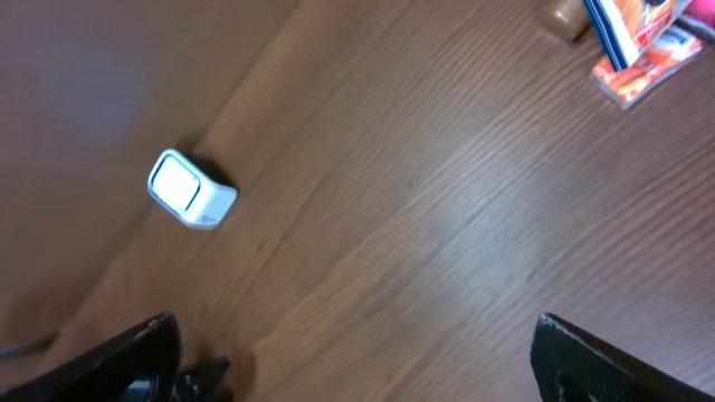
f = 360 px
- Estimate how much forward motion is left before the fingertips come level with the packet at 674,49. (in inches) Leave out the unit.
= 11.8
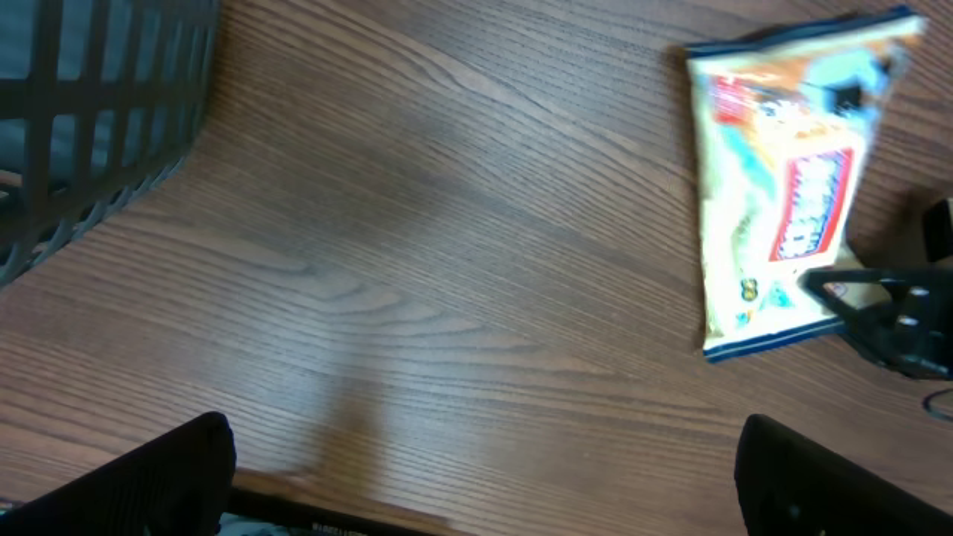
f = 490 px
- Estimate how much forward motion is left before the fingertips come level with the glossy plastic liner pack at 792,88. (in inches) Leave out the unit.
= 11.1
